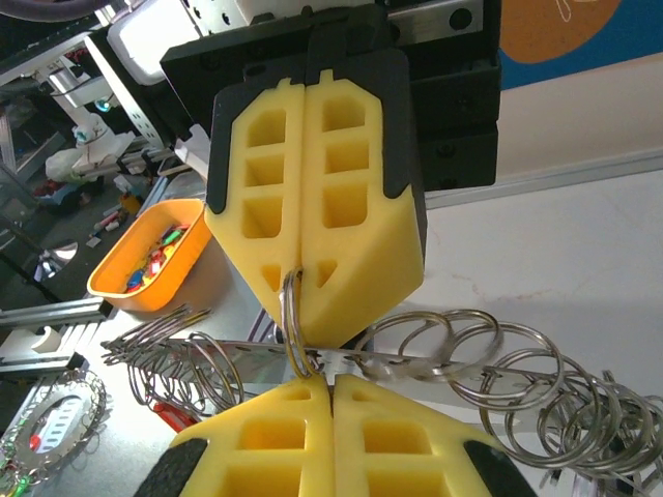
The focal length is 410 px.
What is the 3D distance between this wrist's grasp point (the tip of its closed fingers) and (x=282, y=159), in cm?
5.6

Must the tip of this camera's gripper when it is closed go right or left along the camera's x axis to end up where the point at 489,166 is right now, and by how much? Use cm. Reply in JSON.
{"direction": "right", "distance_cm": 5.3}

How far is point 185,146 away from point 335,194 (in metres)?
0.375

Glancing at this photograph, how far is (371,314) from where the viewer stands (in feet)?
0.314

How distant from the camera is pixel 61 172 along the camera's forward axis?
2838mm

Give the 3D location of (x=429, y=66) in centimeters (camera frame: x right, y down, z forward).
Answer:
(3.1, -5.6, 12.4)

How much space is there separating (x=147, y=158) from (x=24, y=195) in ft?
8.797

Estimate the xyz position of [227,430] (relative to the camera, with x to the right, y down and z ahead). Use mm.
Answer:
(-17, 30, 66)

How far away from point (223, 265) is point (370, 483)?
72.2cm

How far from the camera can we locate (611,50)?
1.904ft

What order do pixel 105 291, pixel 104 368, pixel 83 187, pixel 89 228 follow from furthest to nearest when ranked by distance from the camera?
pixel 83 187 > pixel 89 228 > pixel 105 291 > pixel 104 368

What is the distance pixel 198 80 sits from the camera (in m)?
0.126

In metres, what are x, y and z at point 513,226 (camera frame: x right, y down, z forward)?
(0.276, -0.033, 0.608)

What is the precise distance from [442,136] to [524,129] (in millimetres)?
642

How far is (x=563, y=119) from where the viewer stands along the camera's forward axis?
2.174 ft

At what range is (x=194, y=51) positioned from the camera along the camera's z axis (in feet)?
0.395

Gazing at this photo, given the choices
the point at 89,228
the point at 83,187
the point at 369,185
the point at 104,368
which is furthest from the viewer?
the point at 83,187

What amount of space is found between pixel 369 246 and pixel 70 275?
2.800 meters

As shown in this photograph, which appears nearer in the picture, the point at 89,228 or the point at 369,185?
the point at 369,185

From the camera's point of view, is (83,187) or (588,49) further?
(83,187)

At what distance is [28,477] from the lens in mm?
553

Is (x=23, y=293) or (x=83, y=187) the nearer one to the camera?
(x=23, y=293)

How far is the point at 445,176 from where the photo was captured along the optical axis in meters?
0.144

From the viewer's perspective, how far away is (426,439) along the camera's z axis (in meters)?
0.067

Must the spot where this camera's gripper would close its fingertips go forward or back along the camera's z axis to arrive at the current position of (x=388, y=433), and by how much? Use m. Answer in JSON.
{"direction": "back", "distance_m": 0.022}

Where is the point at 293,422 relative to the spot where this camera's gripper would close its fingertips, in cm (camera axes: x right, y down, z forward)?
(-0.8, -0.3, -2.3)

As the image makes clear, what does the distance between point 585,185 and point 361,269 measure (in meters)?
0.667
